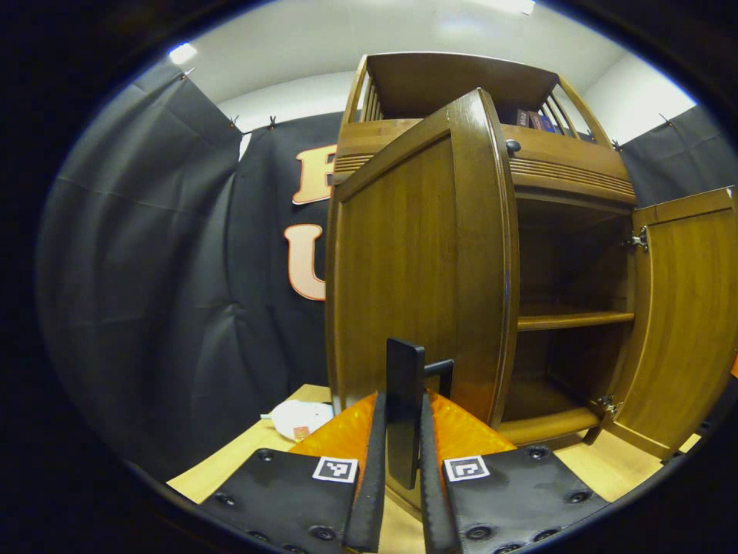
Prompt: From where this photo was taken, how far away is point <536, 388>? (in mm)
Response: 500 millimeters.

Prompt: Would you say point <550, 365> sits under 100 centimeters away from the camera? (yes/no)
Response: Yes.

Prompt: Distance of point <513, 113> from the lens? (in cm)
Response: 54 centimeters.

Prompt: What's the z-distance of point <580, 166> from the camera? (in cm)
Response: 26 centimeters.

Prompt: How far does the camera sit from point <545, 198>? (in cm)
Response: 29 centimeters.

